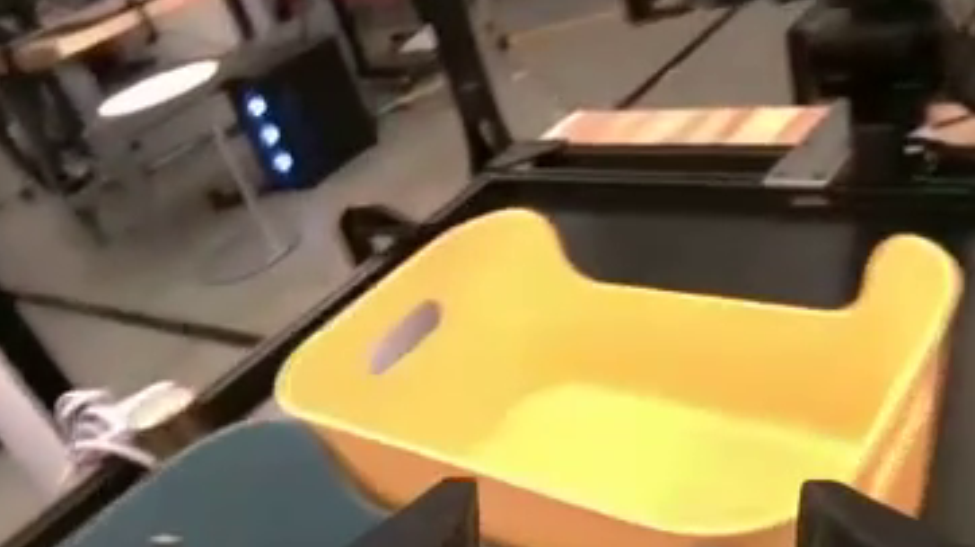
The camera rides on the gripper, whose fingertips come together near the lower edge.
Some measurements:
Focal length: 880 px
**Quick check: fingertips to the yellow bin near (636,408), along the approach axis, how far?**
375 mm

